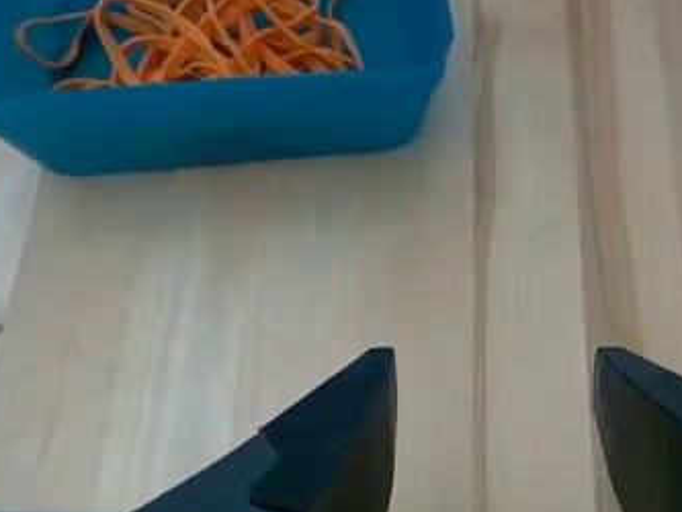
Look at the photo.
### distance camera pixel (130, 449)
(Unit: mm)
261

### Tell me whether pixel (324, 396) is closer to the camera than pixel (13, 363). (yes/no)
yes

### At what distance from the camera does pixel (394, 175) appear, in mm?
298

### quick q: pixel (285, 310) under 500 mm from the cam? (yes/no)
yes

